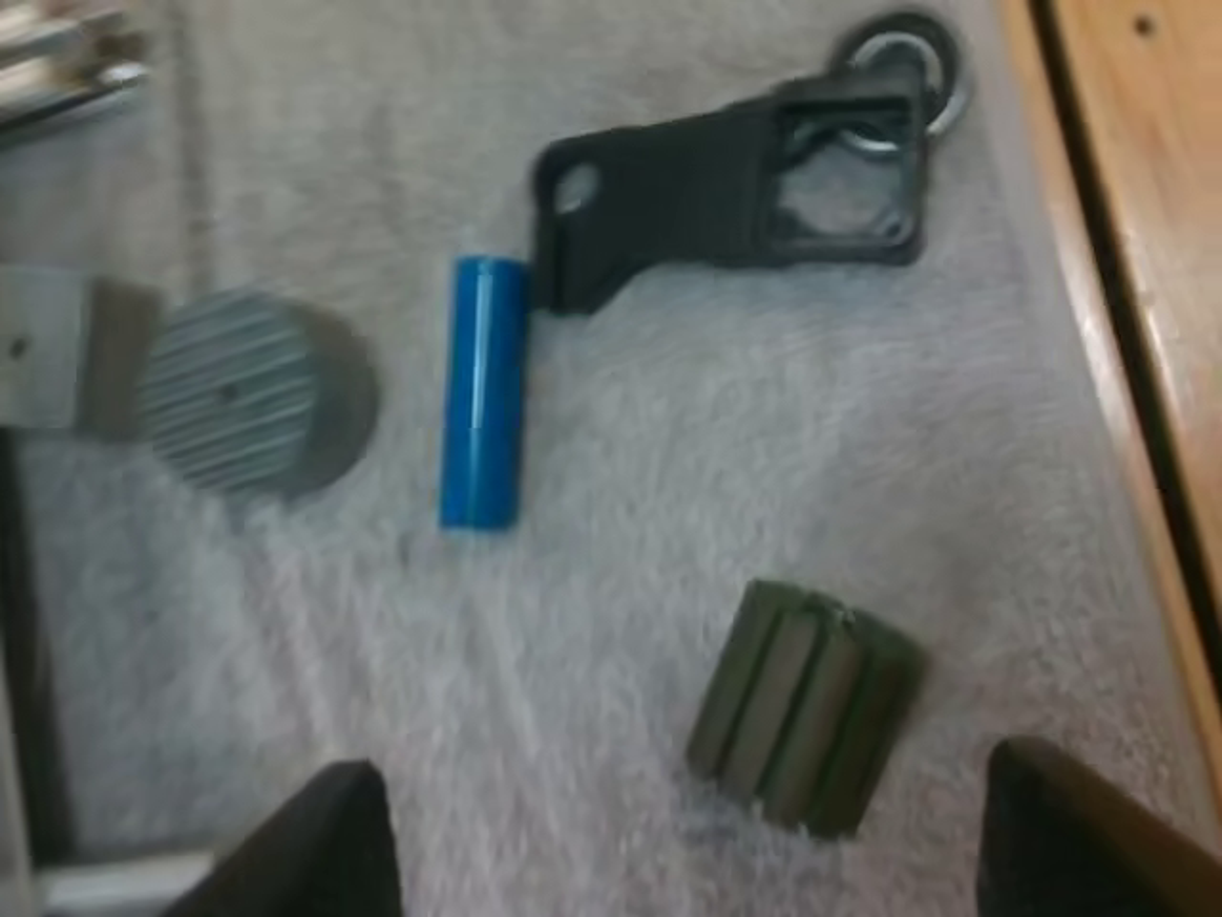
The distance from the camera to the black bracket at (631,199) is 27.0cm.
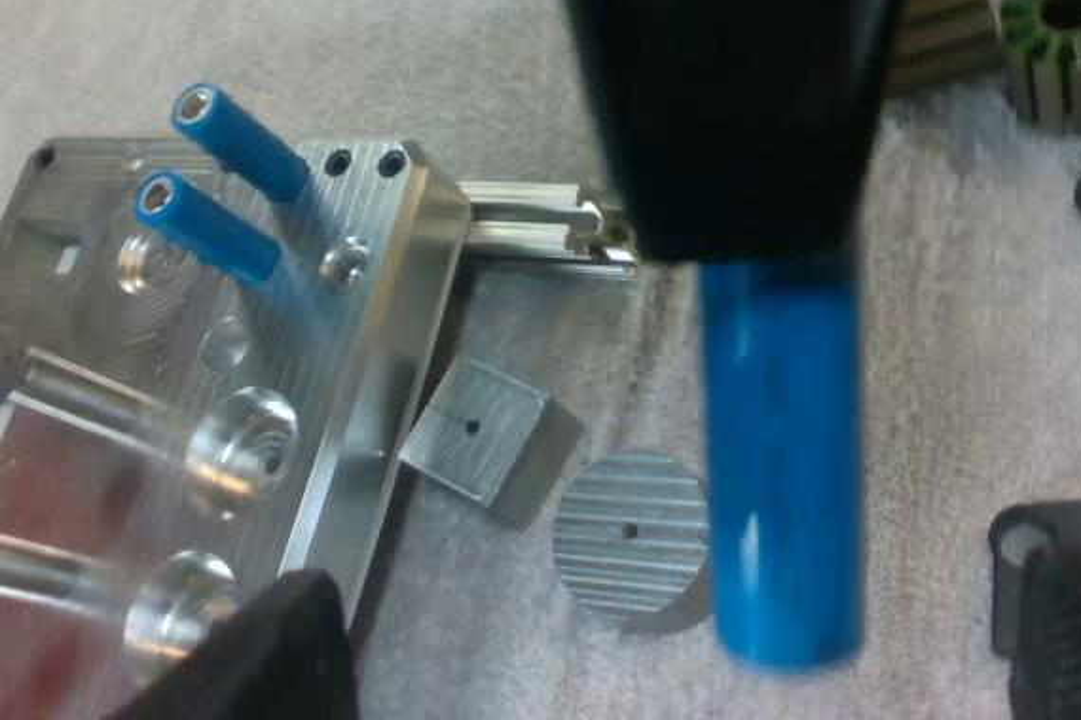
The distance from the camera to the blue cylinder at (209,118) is 35.5cm.
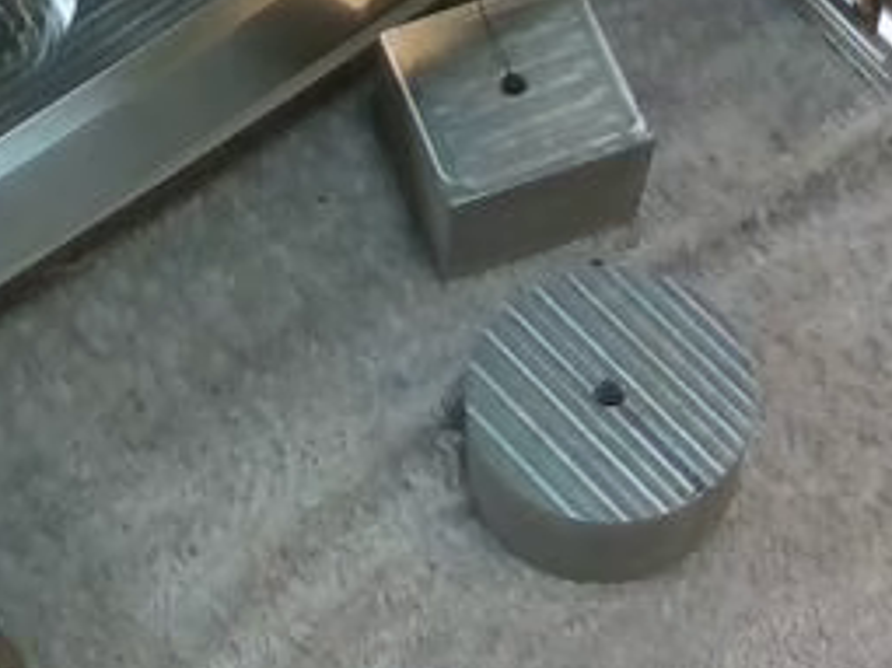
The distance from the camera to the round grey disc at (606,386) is 37.0cm.
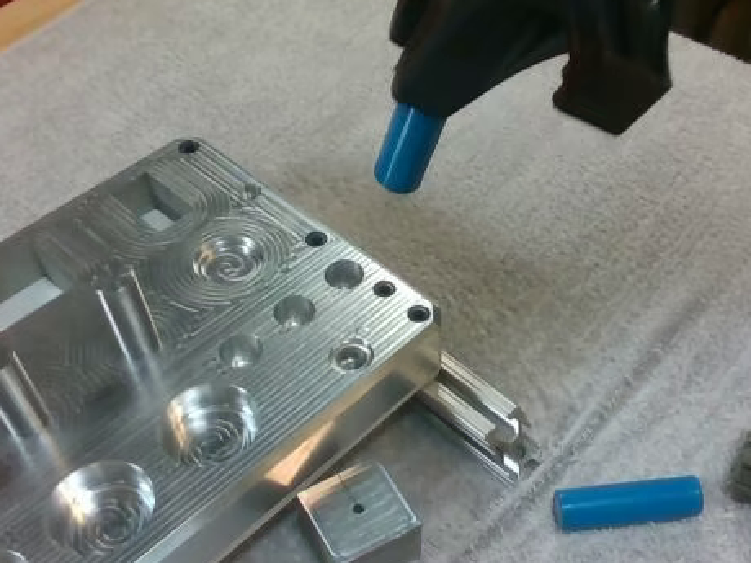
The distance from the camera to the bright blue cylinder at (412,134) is 32.5cm.
